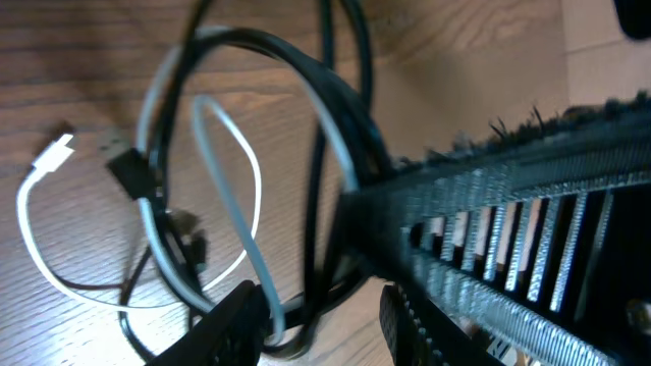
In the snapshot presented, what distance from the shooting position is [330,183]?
0.307 m

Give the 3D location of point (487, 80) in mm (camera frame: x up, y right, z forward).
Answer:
(147, 231, 468)

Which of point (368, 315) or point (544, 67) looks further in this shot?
point (544, 67)

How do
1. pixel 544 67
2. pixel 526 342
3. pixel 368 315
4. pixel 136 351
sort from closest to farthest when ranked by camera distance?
pixel 526 342, pixel 136 351, pixel 368 315, pixel 544 67

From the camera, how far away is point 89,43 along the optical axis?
0.193 metres

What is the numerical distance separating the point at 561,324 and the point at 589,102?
2.506 ft

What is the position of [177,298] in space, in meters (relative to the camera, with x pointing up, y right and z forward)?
(-0.079, -0.102, 0.227)

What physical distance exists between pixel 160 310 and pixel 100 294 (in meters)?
0.038

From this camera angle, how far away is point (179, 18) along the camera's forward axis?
0.729ft

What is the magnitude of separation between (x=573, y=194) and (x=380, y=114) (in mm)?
281

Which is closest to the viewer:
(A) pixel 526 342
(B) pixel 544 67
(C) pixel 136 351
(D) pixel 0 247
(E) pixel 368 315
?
(A) pixel 526 342

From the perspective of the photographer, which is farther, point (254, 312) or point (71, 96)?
point (71, 96)

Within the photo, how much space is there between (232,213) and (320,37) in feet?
0.559

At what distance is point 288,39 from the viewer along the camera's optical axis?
0.273 meters

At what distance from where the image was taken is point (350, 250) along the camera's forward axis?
0.271ft

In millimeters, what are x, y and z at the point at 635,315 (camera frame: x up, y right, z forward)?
(-28, 65, 68)

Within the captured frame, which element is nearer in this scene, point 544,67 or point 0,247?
point 0,247

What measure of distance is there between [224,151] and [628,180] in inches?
8.95

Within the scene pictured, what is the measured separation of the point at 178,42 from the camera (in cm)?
22.3

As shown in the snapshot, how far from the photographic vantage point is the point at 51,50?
0.603 ft

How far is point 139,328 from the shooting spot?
216mm

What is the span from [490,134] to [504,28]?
0.165m

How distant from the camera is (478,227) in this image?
0.077 m
